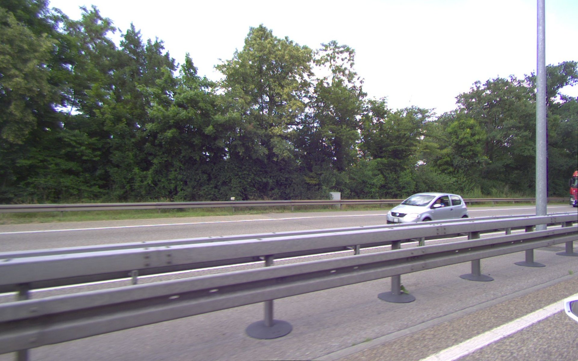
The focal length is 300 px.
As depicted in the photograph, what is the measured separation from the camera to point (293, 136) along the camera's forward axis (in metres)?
22.2

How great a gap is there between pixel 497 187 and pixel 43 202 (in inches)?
1786

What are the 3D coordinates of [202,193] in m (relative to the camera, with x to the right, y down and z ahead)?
(-5.73, 0.69, 19.05)

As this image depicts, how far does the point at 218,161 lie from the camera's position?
19.6 metres

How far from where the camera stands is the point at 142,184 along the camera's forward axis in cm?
1737

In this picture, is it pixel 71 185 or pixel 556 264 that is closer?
pixel 556 264

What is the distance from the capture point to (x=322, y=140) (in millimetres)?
24464

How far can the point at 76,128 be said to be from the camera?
54.4 feet

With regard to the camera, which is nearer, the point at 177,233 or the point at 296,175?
the point at 177,233

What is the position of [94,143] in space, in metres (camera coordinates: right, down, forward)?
(-10.91, -2.07, 16.45)

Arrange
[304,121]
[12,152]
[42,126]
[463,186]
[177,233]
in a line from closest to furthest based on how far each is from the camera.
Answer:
[177,233] → [12,152] → [42,126] → [304,121] → [463,186]

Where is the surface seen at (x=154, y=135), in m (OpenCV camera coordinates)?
(-8.34, -2.75, 18.08)

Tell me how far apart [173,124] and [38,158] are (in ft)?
22.2

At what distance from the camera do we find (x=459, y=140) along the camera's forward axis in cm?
3357

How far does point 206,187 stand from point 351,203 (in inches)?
440

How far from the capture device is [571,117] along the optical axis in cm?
3729

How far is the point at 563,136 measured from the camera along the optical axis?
41496mm

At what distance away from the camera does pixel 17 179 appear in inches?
616

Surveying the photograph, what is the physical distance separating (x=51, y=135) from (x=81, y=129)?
5.14 meters

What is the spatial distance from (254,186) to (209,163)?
5.42 metres

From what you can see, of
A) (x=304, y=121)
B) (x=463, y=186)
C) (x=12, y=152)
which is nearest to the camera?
(x=12, y=152)

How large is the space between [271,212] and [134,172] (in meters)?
8.37

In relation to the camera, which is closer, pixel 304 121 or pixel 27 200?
pixel 27 200
